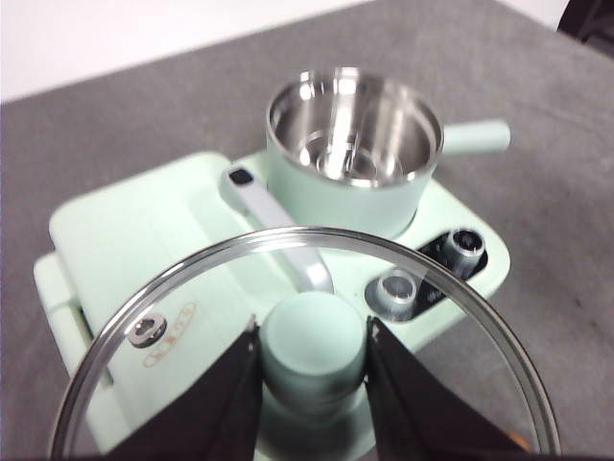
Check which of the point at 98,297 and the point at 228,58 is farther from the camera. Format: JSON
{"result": "point at 228,58"}
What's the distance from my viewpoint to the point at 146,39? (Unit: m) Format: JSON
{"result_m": 0.650}
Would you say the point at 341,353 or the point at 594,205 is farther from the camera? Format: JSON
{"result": "point at 594,205"}
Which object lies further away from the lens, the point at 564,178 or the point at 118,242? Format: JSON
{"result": "point at 564,178"}
